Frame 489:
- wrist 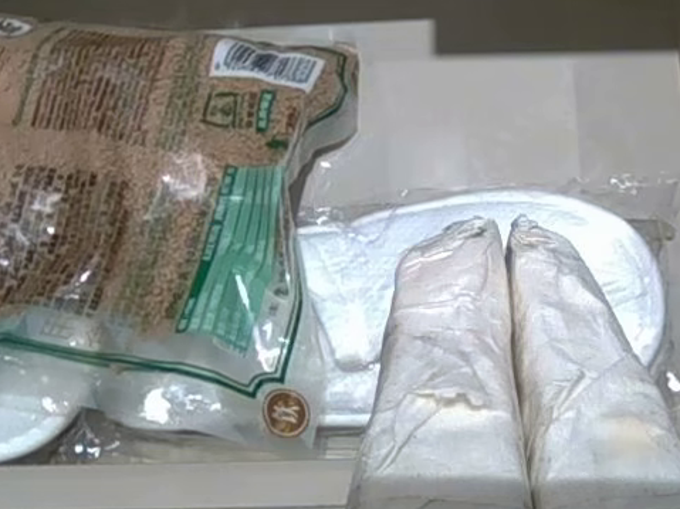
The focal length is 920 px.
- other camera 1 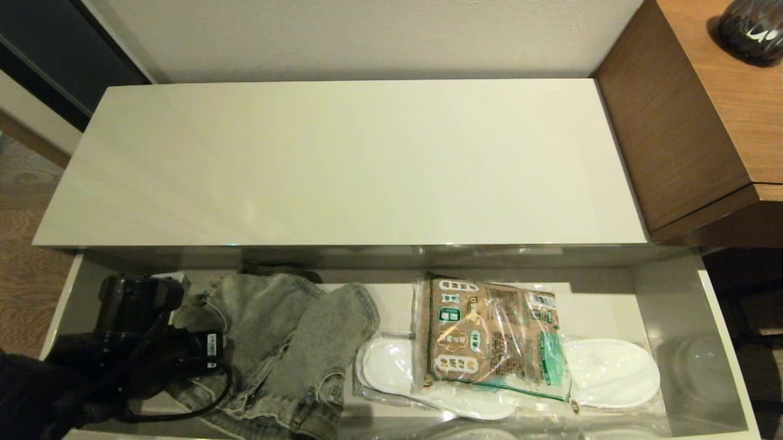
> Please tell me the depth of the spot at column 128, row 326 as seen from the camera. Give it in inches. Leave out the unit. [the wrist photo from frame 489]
16.6
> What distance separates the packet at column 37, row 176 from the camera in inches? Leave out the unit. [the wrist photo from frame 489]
17.7
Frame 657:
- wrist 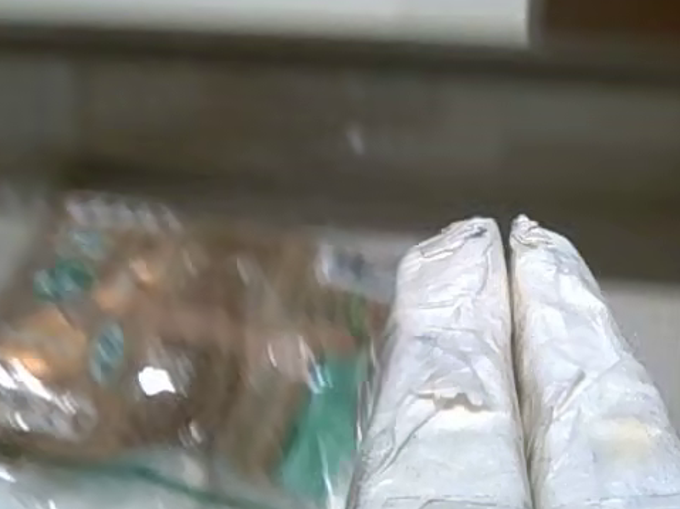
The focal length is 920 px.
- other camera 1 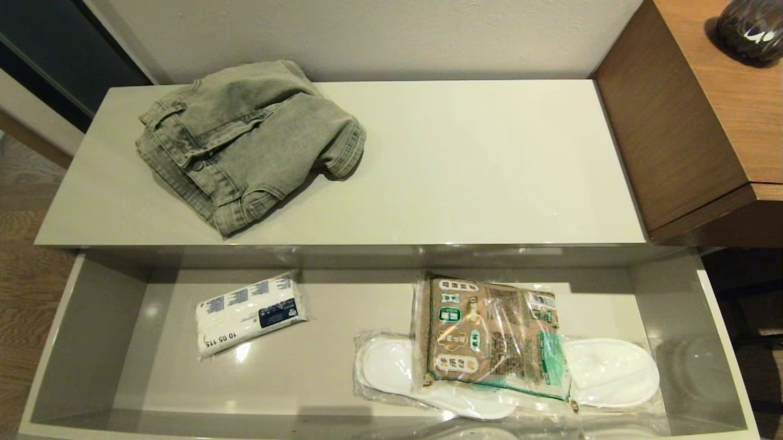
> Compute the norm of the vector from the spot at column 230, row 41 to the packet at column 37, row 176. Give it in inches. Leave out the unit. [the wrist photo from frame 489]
4.6
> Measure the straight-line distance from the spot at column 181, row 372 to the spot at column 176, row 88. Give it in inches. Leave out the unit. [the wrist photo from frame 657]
6.5
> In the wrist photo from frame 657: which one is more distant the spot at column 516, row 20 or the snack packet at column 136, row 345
snack packet at column 136, row 345
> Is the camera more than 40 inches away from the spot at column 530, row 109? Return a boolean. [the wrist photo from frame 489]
False
